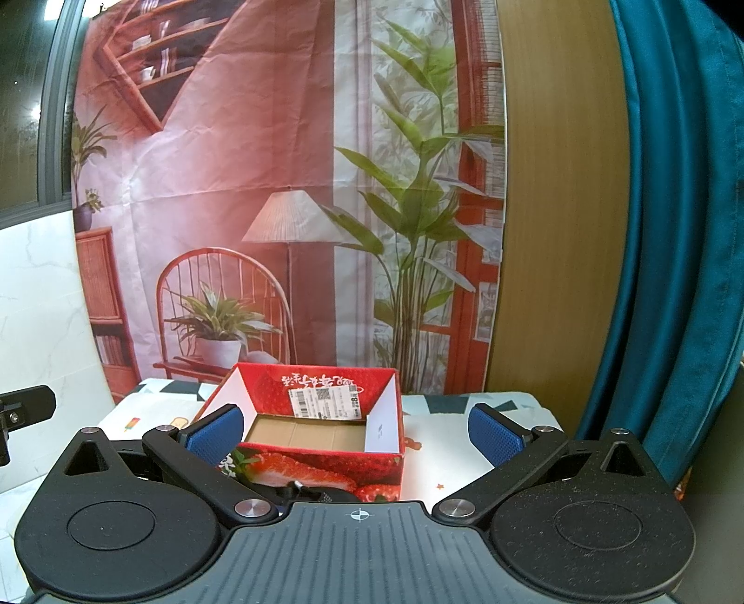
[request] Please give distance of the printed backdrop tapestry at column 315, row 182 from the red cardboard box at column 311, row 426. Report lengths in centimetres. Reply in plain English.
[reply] The Euclidean distance from the printed backdrop tapestry at column 315, row 182 to the red cardboard box at column 311, row 426 measures 53.1 cm.
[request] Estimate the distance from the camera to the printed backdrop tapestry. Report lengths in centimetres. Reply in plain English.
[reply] From the look of it, the printed backdrop tapestry is 74.7 cm from the camera.
